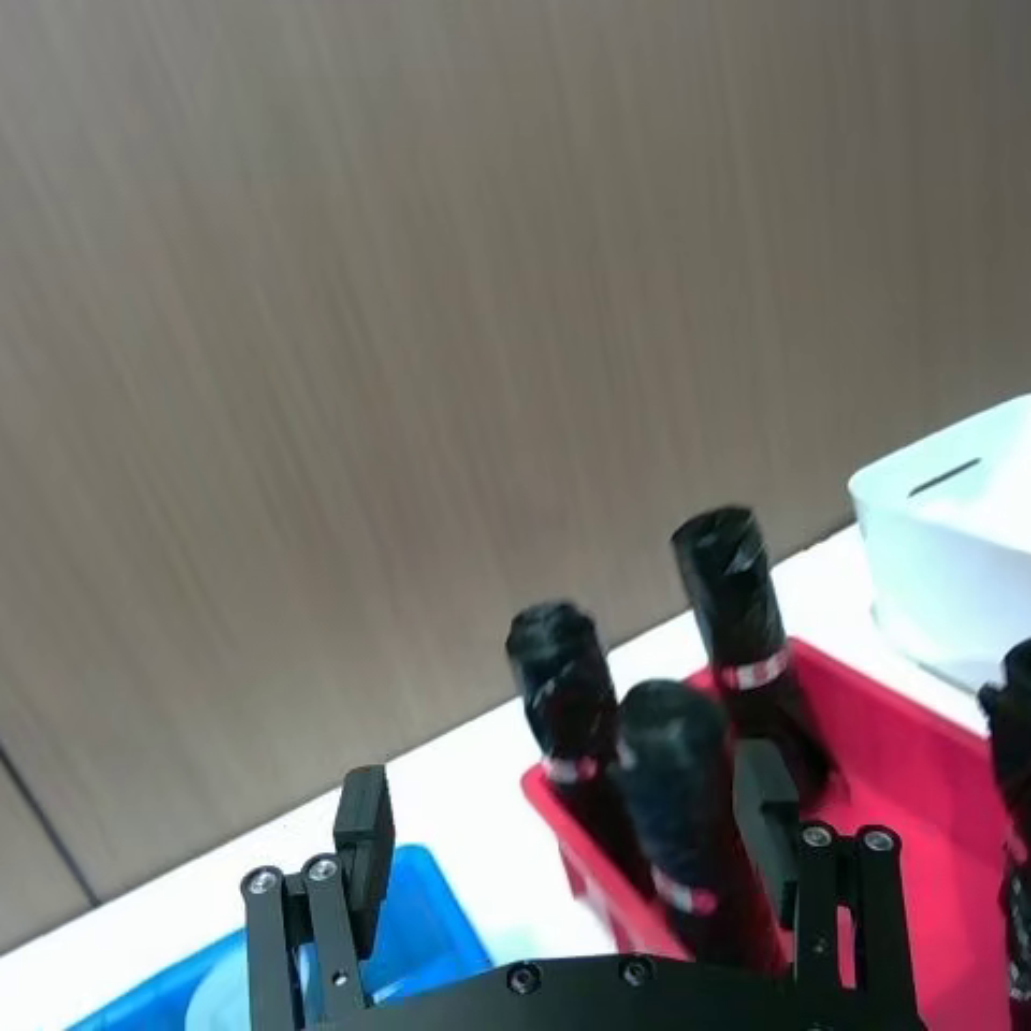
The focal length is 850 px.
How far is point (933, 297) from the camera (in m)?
0.684
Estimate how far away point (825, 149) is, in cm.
60.2
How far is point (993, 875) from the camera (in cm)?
37.7
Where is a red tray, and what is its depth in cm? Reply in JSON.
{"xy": [918, 772], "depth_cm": 39.9}
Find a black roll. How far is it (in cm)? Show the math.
Position in the image: (722, 553)
Opposite edges: (713, 674), (785, 650)
Size in the image = sqrt((785 - 713)^2 + (674 - 650)^2) = 76 px
Physical size ≈ 3.6 cm
Distance from the camera = focal length * physical size / size in the image = 850 * 3.6 / 76 = 40.3 cm
